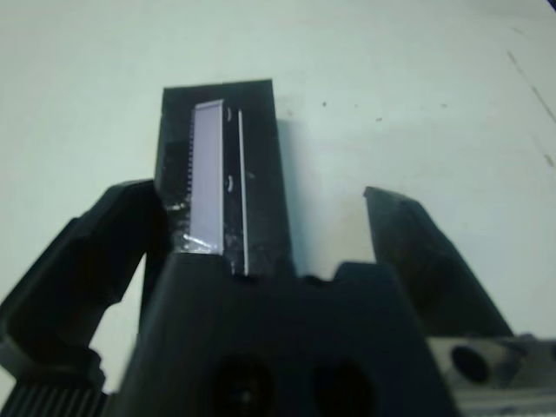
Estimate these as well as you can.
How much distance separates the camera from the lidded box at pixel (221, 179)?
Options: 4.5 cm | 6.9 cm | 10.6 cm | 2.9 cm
10.6 cm

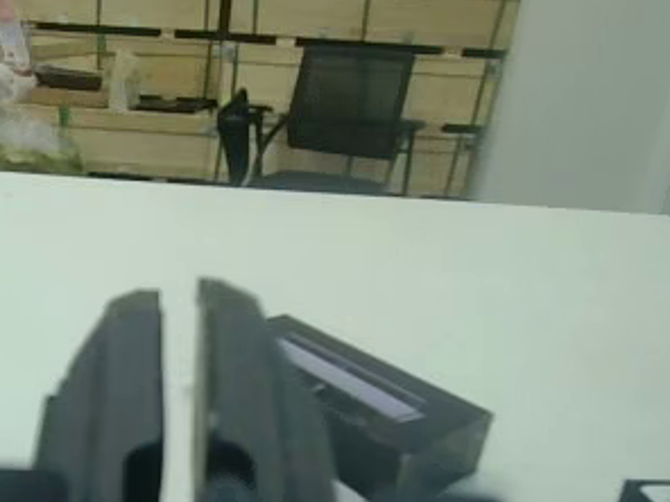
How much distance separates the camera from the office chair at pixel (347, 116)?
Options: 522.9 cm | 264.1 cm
264.1 cm

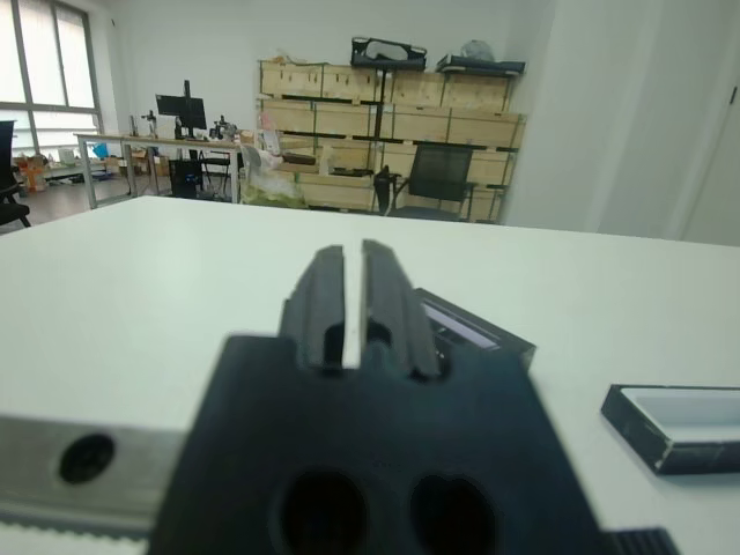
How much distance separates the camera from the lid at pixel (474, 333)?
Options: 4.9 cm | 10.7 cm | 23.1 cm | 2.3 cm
23.1 cm

